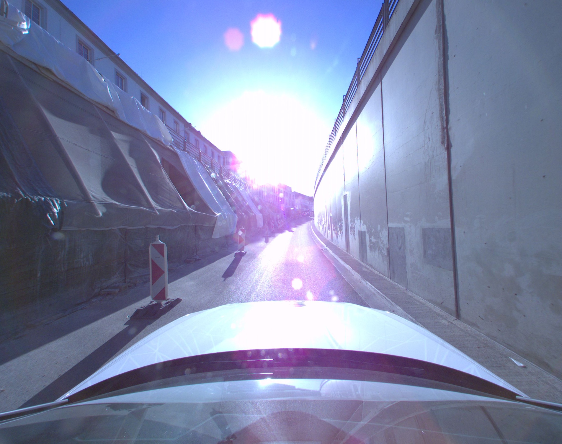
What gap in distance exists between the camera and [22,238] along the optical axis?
3104 millimetres

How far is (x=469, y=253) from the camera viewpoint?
2.71 meters

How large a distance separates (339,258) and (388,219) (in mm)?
3344

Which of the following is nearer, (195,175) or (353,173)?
(353,173)

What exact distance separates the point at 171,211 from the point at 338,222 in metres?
7.46

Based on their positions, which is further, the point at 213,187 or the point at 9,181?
the point at 213,187

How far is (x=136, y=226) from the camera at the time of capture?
5.59m

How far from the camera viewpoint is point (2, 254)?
2.98 metres

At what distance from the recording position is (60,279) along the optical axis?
3788 mm

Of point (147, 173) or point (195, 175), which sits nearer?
point (147, 173)

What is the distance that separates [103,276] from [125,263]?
668mm

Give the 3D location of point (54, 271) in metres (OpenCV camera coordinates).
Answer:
(-3.99, 0.87, 3.64)

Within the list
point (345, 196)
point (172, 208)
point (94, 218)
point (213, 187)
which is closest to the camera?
point (94, 218)

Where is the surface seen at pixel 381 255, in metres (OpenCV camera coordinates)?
(2.48, 0.89, 5.38)

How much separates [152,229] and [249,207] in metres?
14.4

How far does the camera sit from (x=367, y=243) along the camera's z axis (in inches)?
252

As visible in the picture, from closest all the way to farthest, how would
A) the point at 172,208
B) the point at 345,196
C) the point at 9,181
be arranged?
the point at 9,181
the point at 172,208
the point at 345,196

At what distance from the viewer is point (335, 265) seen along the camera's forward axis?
7.05 m

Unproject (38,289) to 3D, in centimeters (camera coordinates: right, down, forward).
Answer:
(-404, 111, 344)

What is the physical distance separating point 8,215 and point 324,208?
1468 cm

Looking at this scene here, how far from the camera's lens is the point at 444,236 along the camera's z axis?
3.15 m

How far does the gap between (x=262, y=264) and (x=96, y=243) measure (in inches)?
177

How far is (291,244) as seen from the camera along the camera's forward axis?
1306 cm
